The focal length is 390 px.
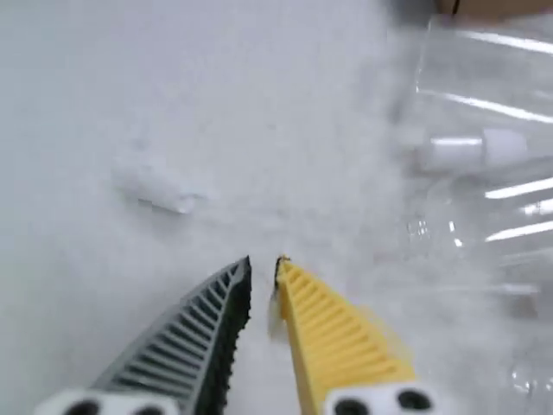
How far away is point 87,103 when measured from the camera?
260 mm

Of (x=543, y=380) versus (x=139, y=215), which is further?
(x=139, y=215)

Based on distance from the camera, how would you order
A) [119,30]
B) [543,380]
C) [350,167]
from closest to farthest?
[543,380]
[350,167]
[119,30]

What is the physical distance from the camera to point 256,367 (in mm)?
177

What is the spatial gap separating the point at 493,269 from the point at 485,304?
0.054 ft

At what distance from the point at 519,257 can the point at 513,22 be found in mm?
135

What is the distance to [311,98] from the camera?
0.224 meters

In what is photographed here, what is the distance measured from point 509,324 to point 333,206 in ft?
0.300

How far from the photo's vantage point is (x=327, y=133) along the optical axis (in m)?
0.214

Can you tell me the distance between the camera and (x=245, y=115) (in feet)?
0.755

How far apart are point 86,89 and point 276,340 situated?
0.209 metres

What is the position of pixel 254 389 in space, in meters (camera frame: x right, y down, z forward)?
(-0.010, 0.080, 0.174)

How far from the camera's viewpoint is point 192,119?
0.237 meters

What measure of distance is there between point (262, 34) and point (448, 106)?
123 millimetres

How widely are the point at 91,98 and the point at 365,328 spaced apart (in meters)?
0.241

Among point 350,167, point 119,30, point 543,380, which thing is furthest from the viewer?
point 119,30

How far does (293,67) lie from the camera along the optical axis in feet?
0.773

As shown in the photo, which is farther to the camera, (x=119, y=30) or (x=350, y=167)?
(x=119, y=30)

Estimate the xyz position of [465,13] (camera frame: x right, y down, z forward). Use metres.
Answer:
(0.108, -0.113, 0.225)

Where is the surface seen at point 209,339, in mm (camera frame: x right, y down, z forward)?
(-17, 32, 96)

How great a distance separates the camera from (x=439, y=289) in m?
0.174

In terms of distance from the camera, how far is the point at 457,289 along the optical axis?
0.173 meters
